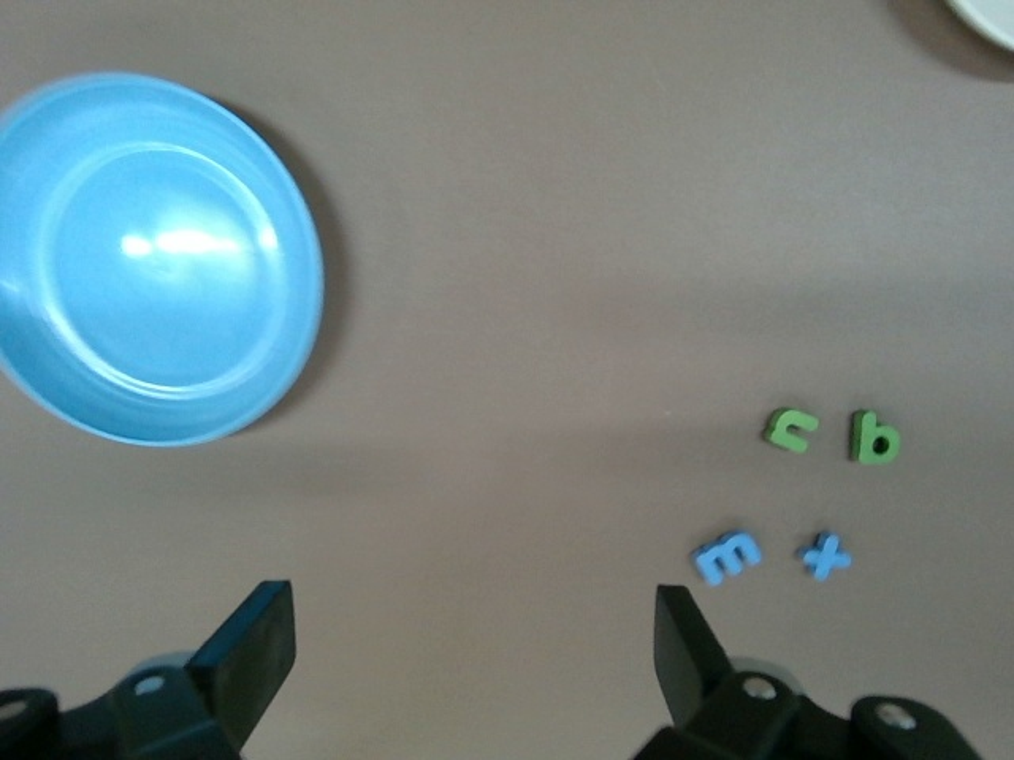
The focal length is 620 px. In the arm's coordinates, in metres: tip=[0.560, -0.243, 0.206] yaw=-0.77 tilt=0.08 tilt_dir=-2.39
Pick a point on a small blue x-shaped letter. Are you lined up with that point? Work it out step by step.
Small blue x-shaped letter: pixel (821, 558)
Spot straight below the gripper: (496, 430)
Gap right in the image ≈ 0.202 m
Gap up in the image ≈ -0.084 m
Image right, in the arm's axes = (cos(yaw), sin(yaw)) = (cos(-0.77), sin(-0.77)) = (0.718, -0.696)
Image up, in the arm's axes = (-sin(yaw), cos(yaw)) = (0.696, 0.718)
Move = gap right · image right + gap up · image up = 0.202 · (0.718, -0.696) + (-0.084) · (0.696, 0.718) = (0.087, -0.201) m
Goal = tip + move = (0.560, -0.243) + (0.087, -0.201) = (0.647, -0.444) m
Distance to move = √(0.087² + (-0.201)²) = 0.219 m
Lined up (within 0.02 m)? 0.219 ≥ 0.02, so no
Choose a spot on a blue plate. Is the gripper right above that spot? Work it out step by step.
Blue plate: pixel (163, 276)
Spot straight below the gripper: (496, 430)
Gap right in the image ≈ -0.190 m
Gap up in the image ≈ 0.097 m
Image right, in the arm's axes = (cos(yaw), sin(yaw)) = (cos(-0.77), sin(-0.77)) = (0.718, -0.696)
Image up, in the arm's axes = (-sin(yaw), cos(yaw)) = (0.696, 0.718)
Move = gap right · image right + gap up · image up = -0.190 · (0.718, -0.696) + 0.097 · (0.696, 0.718) = (-0.069, 0.202) m
Goal = tip + move = (0.560, -0.243) + (-0.069, 0.202) = (0.491, -0.041) m
Distance to move = √((-0.069)² + 0.202²) = 0.213 m
Lined up (within 0.02 m)? 0.213 ≥ 0.02, so no
